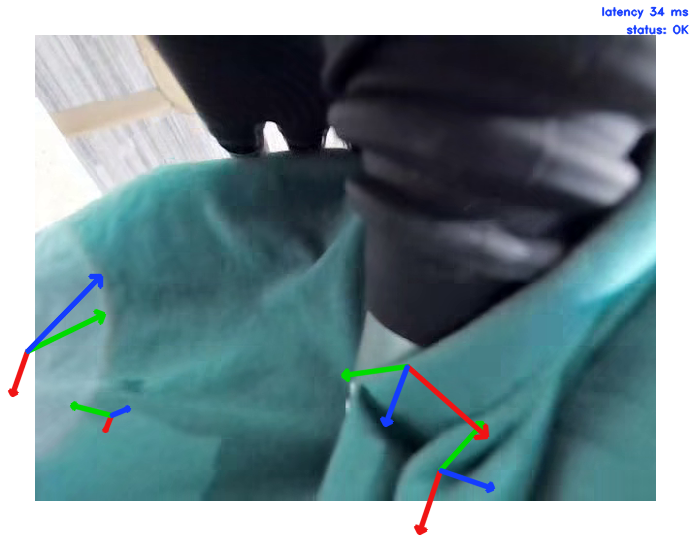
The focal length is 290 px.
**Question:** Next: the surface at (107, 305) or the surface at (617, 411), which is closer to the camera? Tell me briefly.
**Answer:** The surface at (617, 411) is closer.

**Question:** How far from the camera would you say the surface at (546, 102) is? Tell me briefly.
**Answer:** That's 0.048 meters.

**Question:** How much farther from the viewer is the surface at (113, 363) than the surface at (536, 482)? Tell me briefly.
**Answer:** I'd say 0.036 meters.

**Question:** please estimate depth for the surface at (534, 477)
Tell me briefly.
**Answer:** Around 0.051 meters.

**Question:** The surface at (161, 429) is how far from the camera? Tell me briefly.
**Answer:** Somewhere near 0.079 meters.

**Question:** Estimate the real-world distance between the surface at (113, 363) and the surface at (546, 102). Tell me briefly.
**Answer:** Roughly 0.124 meters in a straight line.

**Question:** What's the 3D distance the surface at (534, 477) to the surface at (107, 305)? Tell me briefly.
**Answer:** About 0.118 meters.

